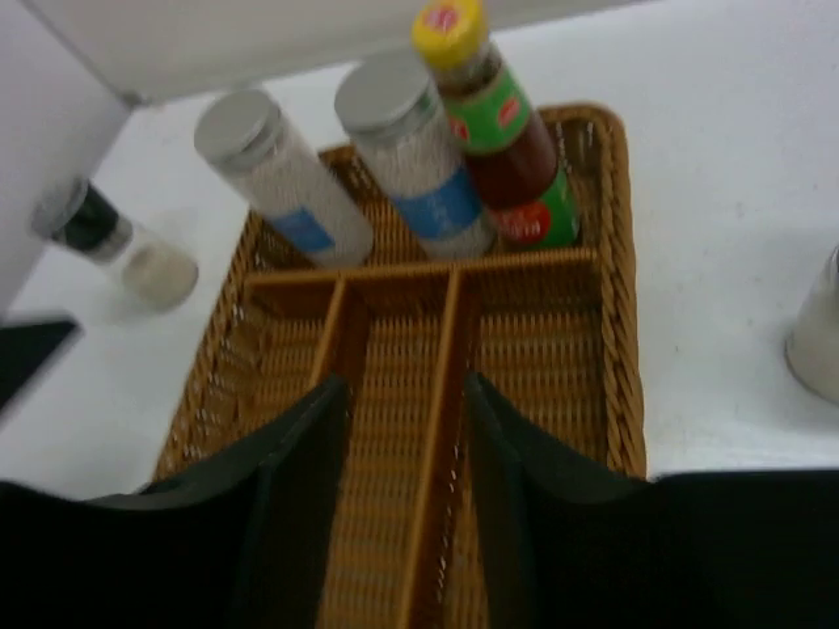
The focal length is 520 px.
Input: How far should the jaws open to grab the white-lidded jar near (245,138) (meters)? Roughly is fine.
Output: 0.05 m
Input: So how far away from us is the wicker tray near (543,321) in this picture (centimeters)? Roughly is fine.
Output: 34 cm
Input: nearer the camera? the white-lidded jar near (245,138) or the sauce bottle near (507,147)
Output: The sauce bottle
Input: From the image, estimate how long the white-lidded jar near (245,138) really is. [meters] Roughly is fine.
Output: 0.16 m
